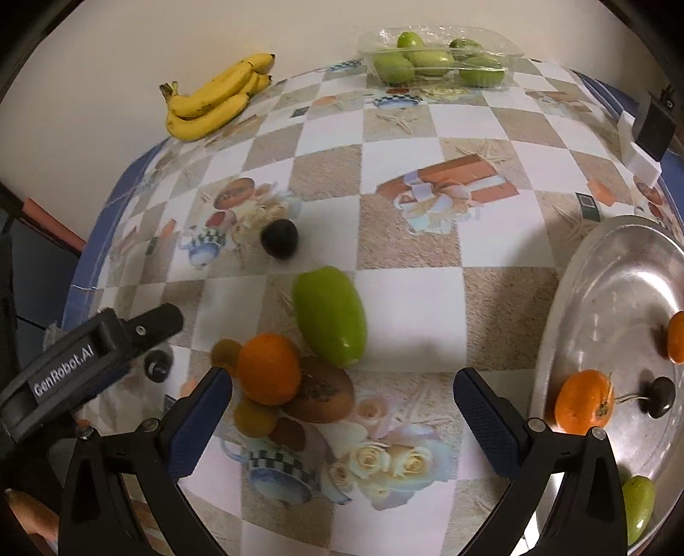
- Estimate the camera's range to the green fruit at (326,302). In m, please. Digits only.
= 0.127
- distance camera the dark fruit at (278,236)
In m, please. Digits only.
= 0.169
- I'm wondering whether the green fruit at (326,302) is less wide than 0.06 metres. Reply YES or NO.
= YES
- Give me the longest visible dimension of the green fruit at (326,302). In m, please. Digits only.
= 0.051
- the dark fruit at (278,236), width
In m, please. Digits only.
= 0.026
